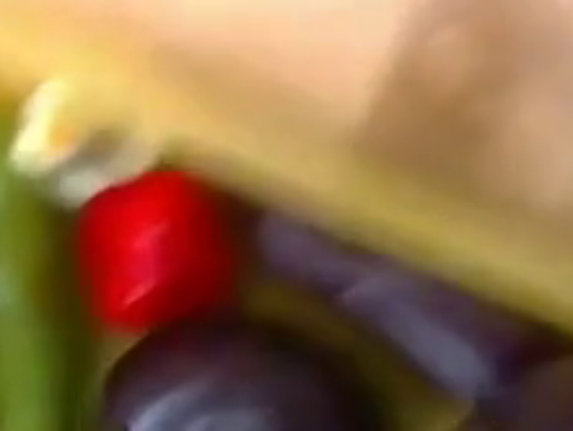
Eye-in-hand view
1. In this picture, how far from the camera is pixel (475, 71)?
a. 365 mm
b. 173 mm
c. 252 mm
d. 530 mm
b
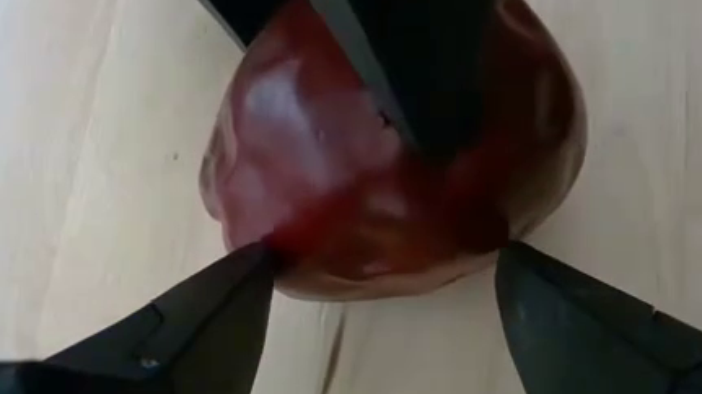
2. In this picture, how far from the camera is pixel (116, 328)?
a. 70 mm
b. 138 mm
a
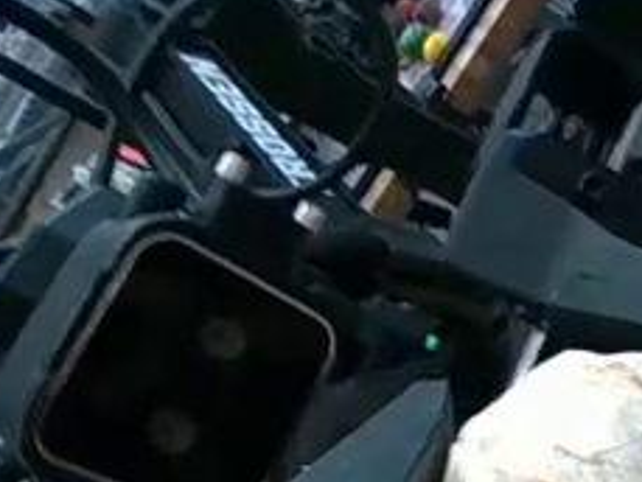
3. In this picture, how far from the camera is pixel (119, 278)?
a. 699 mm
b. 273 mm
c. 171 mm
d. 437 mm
c
